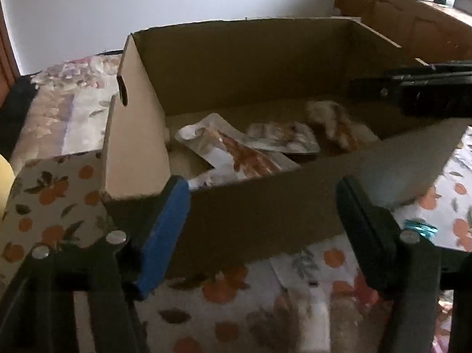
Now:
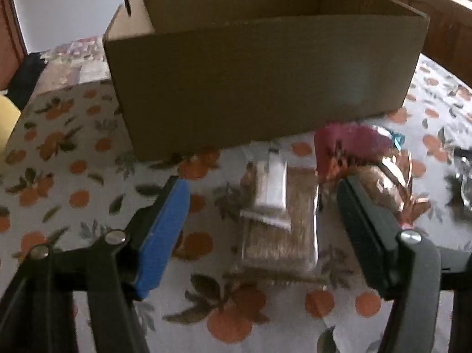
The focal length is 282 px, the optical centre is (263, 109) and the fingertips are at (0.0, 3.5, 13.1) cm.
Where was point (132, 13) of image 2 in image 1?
[129, 99]
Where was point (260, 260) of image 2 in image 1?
out of view
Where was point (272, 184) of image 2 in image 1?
[316, 327]
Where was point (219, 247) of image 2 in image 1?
out of view
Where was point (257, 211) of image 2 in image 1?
out of view
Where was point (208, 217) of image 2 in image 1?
[244, 346]
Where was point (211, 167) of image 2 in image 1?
[239, 288]
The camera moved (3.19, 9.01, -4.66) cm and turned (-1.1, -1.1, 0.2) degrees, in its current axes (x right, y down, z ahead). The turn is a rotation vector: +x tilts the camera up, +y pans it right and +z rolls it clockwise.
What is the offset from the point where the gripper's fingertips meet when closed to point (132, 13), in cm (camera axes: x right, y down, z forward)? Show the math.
In image 1: (129, 99)
Lens distortion: too large to triangulate
Depth ≈ 27.0 cm
Right of the camera ≈ -14.3 cm
Down from the camera ≈ -10.4 cm
From the fingertips = (right, down, depth) − fingertips = (-14.3, -10.4, 27.0) − (0.0, 3.5, 13.1) = (-14.3, -13.9, 13.9) cm
Would closing now pinch that exact spot? no
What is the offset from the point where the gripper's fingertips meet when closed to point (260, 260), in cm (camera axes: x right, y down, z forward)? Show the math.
In image 1: out of view, so can't triangulate
Depth ≈ 15.9 cm
Right of the camera ≈ -0.2 cm
Down from the camera ≈ 9.5 cm
From the fingertips = (right, down, depth) − fingertips = (-0.2, 9.5, 15.9) − (0.0, 3.5, 13.1) = (-0.2, 6.0, 2.8) cm
Would closing now pinch that exact spot? no
